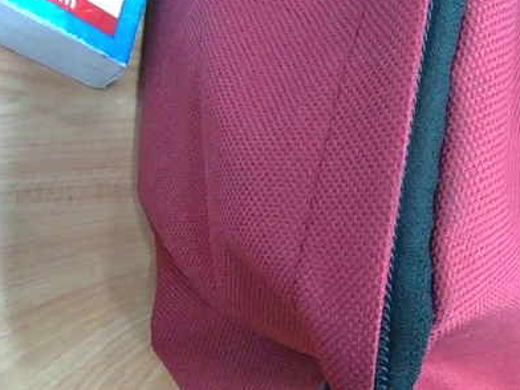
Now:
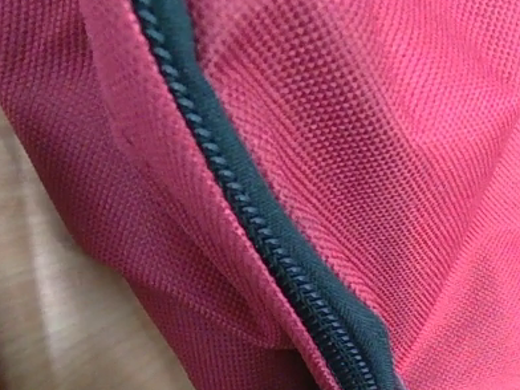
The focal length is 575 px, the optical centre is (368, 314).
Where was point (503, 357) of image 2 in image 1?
hidden
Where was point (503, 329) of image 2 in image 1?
hidden
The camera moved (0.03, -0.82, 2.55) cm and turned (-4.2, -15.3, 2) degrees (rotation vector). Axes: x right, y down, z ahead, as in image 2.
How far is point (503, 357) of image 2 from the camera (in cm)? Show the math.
Same point in image 1: hidden, so can't triangulate
Estimated depth ≈ 16.4 cm
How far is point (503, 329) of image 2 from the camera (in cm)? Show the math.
Same point in image 1: hidden, so can't triangulate
Estimated depth ≈ 16.2 cm
